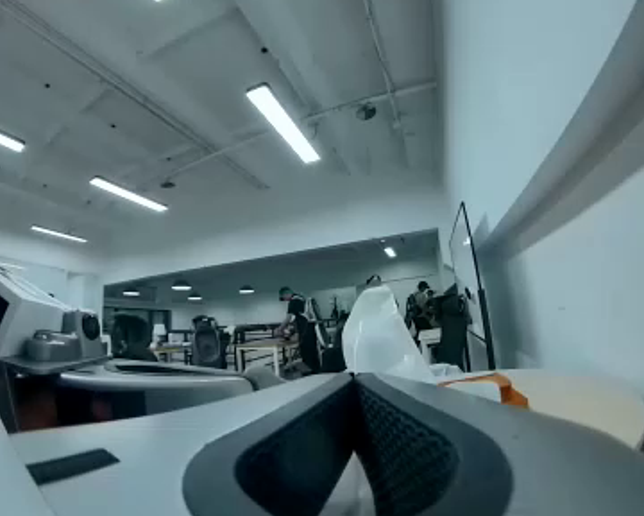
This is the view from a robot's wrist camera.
Is the distance from the camera to the spot at pixel (301, 131) greater than the distance to the spot at pixel (380, 31)? Reply YES or NO.
YES
Can you tell me whether the spot at pixel (321, 162) or the spot at pixel (237, 33) is closer to the camera?
The spot at pixel (237, 33)
The spot at pixel (253, 294) — depth? [meters]
5.39 m
The spot at pixel (174, 348) — depth? [meters]
3.93 m
Say the depth of the spot at pixel (151, 129). [meters]
3.13 m
